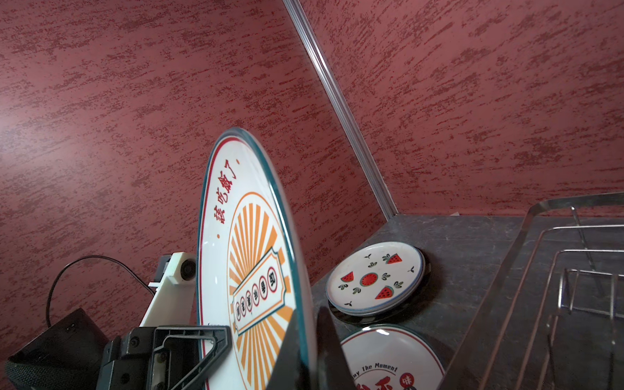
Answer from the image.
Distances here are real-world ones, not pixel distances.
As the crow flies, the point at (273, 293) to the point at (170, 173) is 58.2 cm.
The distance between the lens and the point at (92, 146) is 53.2 cm.
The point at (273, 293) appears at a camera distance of 13.3 cm.
